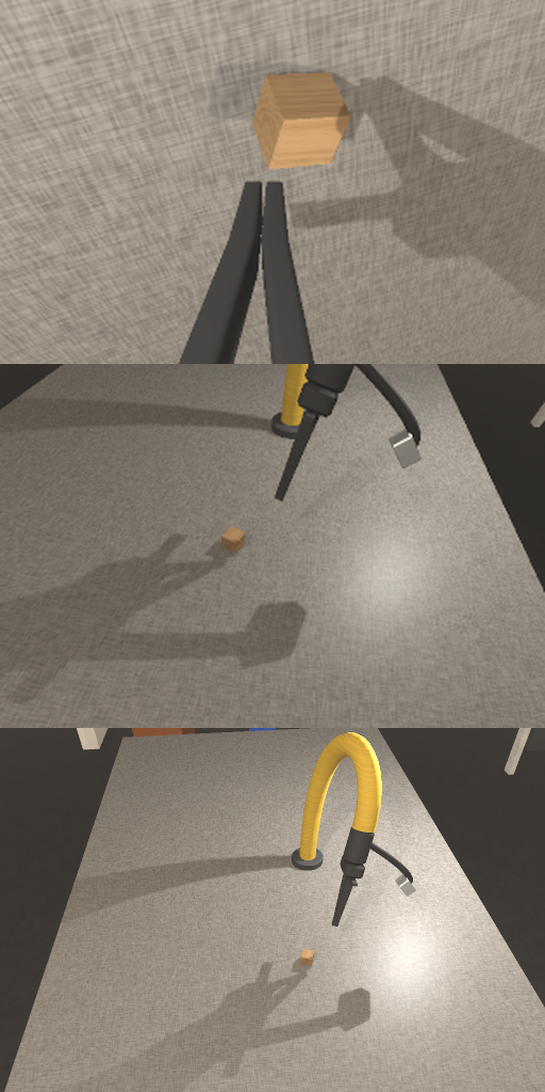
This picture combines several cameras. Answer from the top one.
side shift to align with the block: 7 mm to the right
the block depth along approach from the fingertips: 75 mm
